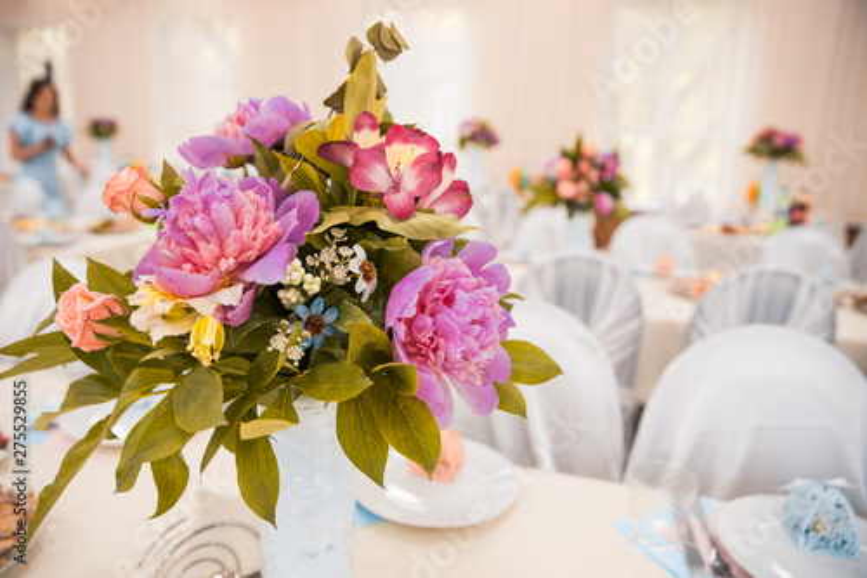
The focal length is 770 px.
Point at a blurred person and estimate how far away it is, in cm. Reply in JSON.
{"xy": [40, 150], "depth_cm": 401.9}
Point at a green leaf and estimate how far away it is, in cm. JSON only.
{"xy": [68, 472], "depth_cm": 67.5}
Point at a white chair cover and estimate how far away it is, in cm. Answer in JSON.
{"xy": [559, 403], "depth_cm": 130.7}
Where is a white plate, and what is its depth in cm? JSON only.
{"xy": [441, 497], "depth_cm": 100.5}
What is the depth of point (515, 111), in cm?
590.0
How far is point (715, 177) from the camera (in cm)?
572.2
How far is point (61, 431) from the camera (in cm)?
114.3
